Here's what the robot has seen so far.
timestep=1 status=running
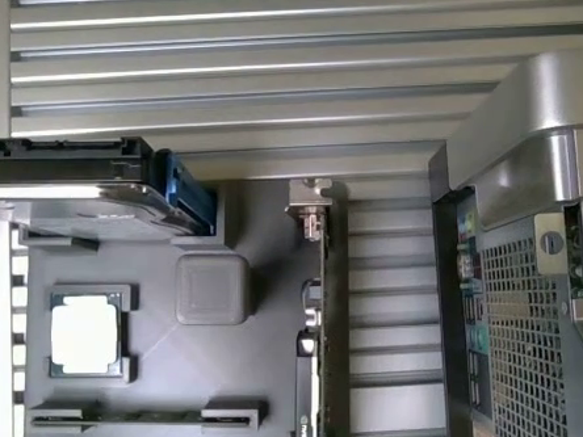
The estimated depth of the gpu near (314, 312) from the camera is 0.27 m.
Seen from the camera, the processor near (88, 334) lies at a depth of 0.33 m.
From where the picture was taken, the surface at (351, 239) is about 0.36 m away.
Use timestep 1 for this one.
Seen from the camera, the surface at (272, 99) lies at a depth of 0.38 m.
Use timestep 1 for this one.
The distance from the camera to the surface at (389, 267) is 0.35 m.
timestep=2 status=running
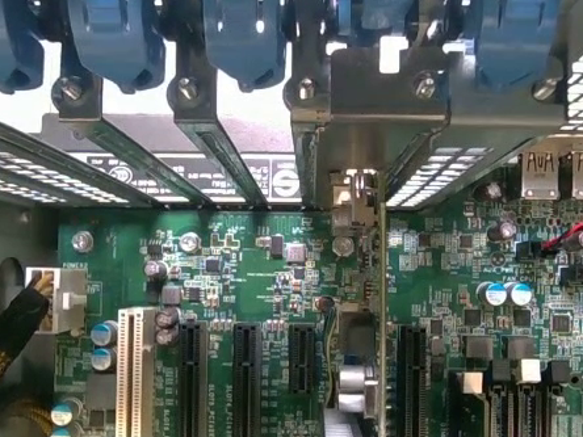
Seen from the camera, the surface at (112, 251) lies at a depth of 0.20 m.
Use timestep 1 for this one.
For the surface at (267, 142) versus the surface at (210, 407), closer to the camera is the surface at (210, 407).
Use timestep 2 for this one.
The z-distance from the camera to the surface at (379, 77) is 0.09 m.
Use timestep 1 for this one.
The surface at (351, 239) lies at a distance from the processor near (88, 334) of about 0.18 m.
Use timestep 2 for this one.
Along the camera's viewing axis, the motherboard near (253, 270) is 0.20 m out.
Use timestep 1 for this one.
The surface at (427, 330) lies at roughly 0.35 m from the camera.
